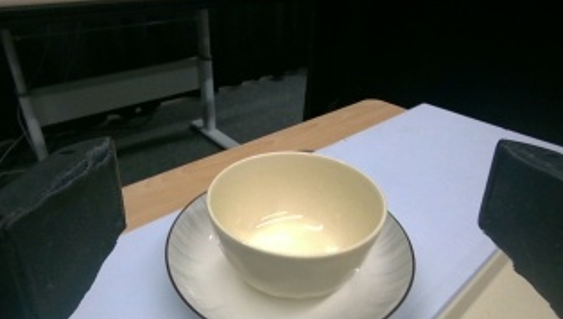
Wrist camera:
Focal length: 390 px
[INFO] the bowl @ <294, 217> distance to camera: 33.1 centimetres
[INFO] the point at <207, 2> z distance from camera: 115.0 centimetres
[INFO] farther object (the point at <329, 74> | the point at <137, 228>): The point at <329, 74>
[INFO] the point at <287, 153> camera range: 31.6 centimetres
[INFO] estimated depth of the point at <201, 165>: 48.2 centimetres
